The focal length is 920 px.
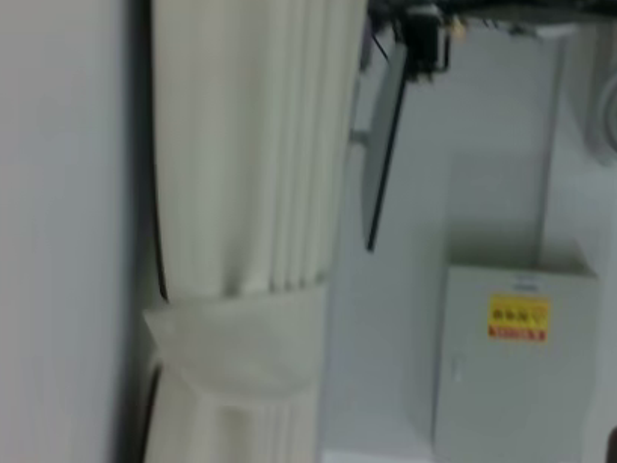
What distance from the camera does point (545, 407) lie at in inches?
104.86

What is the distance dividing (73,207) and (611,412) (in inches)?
92.01

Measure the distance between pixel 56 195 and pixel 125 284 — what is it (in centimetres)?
16.6

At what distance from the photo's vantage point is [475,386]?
269.0cm

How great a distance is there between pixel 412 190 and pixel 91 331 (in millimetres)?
2054

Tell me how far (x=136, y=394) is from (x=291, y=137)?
0.27 meters

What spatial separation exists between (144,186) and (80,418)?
0.21 m

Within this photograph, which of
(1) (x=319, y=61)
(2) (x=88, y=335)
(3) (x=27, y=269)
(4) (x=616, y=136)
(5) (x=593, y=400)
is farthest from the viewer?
(5) (x=593, y=400)

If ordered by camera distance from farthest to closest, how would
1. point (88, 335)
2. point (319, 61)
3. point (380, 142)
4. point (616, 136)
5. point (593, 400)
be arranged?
point (593, 400), point (616, 136), point (380, 142), point (319, 61), point (88, 335)

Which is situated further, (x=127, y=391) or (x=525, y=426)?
(x=525, y=426)

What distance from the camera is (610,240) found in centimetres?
261.0

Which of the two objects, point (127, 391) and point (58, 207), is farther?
point (127, 391)

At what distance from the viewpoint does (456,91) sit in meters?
2.64

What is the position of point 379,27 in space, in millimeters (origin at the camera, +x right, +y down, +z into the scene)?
(141, -406, 1830)

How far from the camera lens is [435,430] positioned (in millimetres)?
2729

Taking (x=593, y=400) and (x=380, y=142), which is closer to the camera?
(x=380, y=142)

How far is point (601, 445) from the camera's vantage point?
268.0 centimetres

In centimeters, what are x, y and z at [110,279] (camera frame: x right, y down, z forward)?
(-15.7, 3.9, 74.0)

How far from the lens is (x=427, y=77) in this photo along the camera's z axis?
78.97 inches

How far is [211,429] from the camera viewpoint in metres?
0.81

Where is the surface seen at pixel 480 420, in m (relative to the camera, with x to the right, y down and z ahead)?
(0.510, 0.560, 2.701)

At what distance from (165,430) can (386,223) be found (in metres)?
1.95

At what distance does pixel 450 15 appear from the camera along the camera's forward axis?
1729 millimetres
